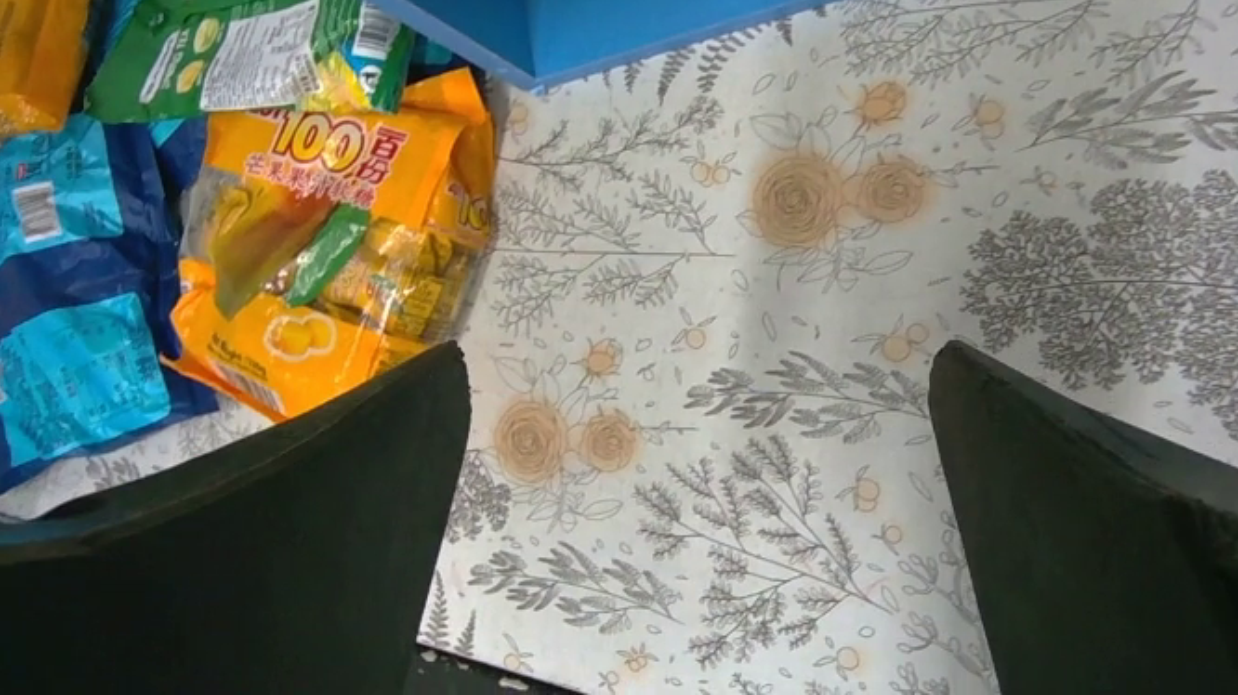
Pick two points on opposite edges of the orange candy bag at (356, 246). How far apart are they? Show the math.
Real span ≈ 15.4 cm
Endpoints: (183, 278), (490, 223)
Span in pixels = √((490 − 183)² + (278 − 223)²) = 312 px
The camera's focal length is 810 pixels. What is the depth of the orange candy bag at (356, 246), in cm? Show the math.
Depth = focal length × real span ÷ span in pixels = 810 × 15.4 ÷ 312 = 40.0 cm
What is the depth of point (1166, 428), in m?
0.30
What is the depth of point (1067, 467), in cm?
9.2
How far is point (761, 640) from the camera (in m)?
0.34
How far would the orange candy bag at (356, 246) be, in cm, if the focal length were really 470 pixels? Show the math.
Depth = focal length × real span ÷ span in pixels = 470 × 15.4 ÷ 312 = 23.2 cm
